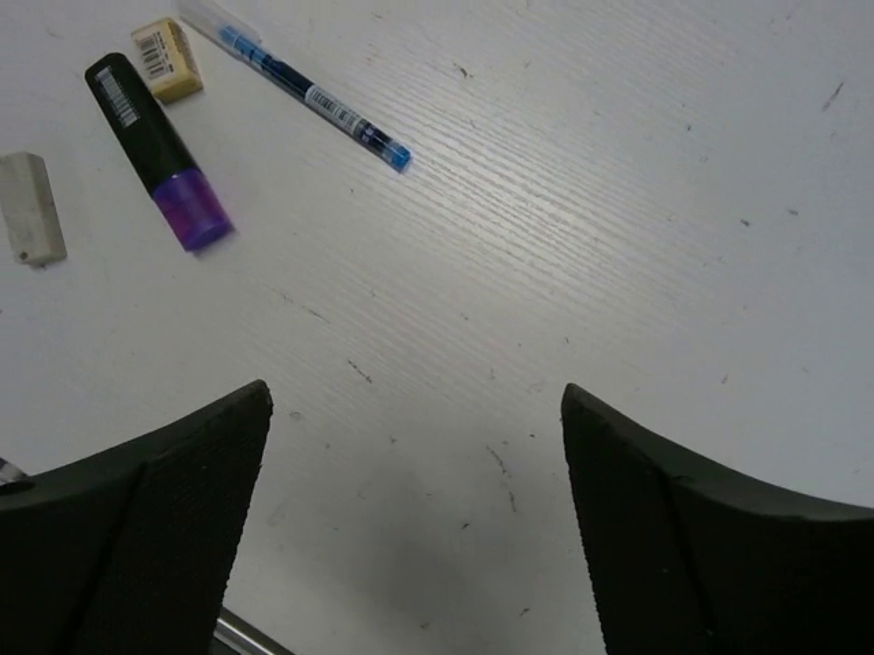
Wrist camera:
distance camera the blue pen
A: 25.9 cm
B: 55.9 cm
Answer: A
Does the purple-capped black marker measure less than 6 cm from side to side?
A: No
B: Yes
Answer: B
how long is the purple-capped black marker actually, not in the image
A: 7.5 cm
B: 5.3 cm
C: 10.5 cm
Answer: C
